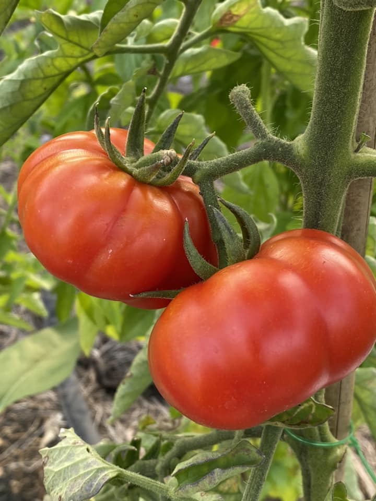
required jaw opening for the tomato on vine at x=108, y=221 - 8.3 cm
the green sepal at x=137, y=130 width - 0.7 cm
